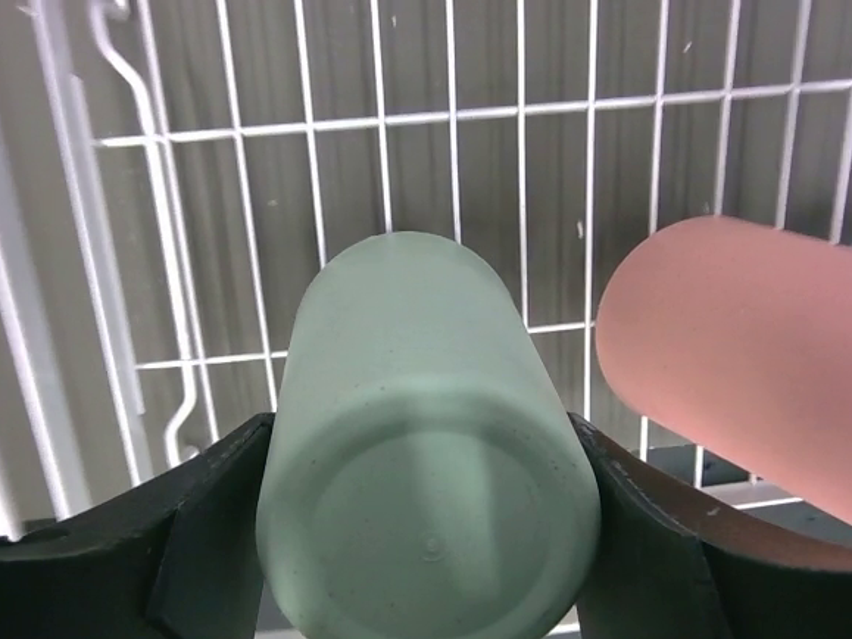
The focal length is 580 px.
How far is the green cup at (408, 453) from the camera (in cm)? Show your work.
Real span ≈ 5.9 cm
Opposite edges: (275, 428), (596, 489)
Span in pixels = √((596 - 275)² + (489 - 428)²) = 327 px
Depth = focal length · real span / span in pixels = 580 · 5.9 / 327 = 10.5 cm
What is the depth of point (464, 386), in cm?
9.7
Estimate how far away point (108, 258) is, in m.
0.26
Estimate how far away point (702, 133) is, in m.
0.26
